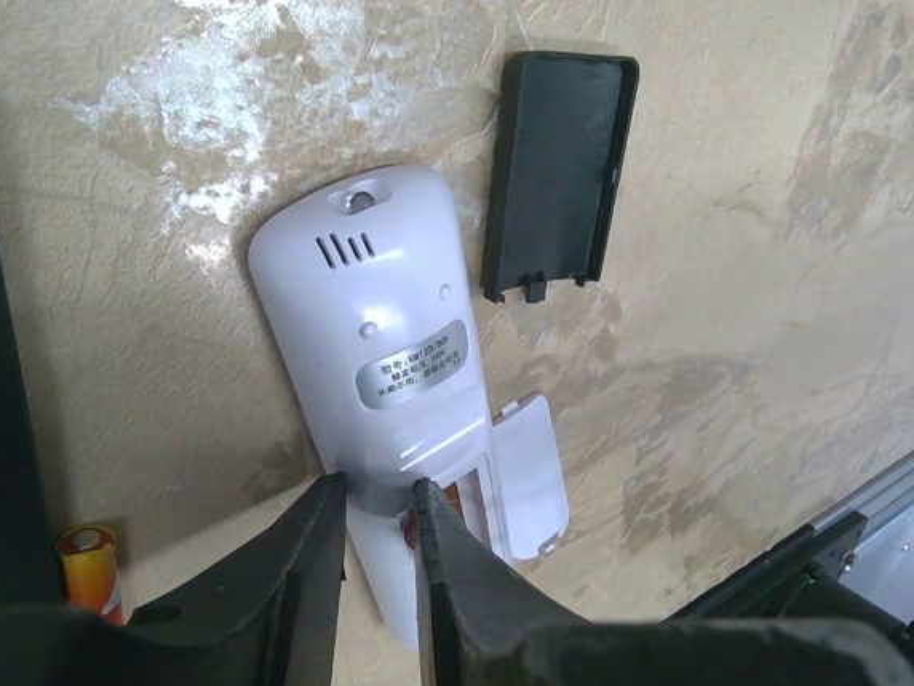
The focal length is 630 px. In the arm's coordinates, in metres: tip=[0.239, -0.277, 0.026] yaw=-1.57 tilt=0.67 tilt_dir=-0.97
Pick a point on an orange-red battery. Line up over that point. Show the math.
Orange-red battery: at (85, 547)
Spot straight below the gripper: (378, 491)
Error right in the image ≈ -0.062 m
Error up in the image ≈ 0.006 m, ignoring height (the point only appears below the landing spot because of the viewpoint)
Image right, in the arm's axes = (cos(yaw), sin(yaw)) = (cos(-1.57), sin(-1.57)) = (0.001, -1.000)
Image up, in the arm's axes = (-sin(yaw), cos(yaw)) = (1.000, 0.001)
Move = error right × image right + error up × image up = -0.062 × (0.001, -1.000) + 0.006 × (1.000, 0.001) = (0.006, 0.062) m
Goal = tip + move = (0.239, -0.277) + (0.006, 0.062) = (0.245, -0.215) m
Distance to move = √(0.006² + 0.062²) = 0.062 m
Lined up before the move (within 0.02 m)? 0.062 ≥ 0.02, so no
